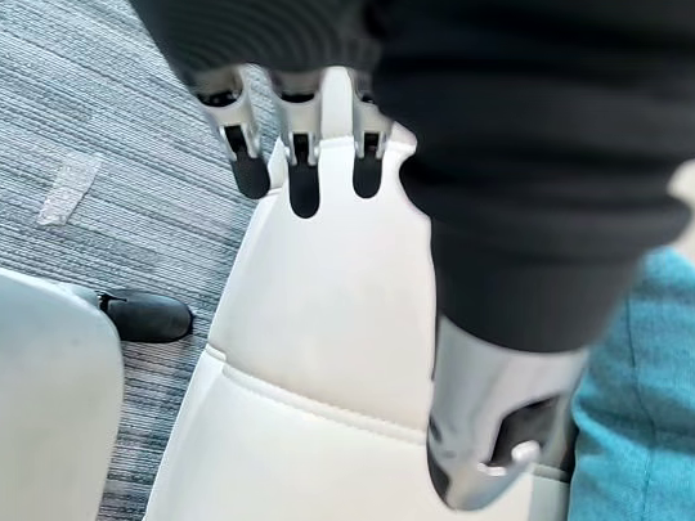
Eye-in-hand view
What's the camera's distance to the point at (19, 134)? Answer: 52.1 centimetres
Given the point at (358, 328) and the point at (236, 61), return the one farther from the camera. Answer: the point at (358, 328)
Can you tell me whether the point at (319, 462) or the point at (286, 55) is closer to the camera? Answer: the point at (286, 55)
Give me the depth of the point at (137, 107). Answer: 57.6 centimetres
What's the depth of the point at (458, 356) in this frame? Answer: 6.5 centimetres
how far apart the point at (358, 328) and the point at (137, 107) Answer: 51.9 centimetres
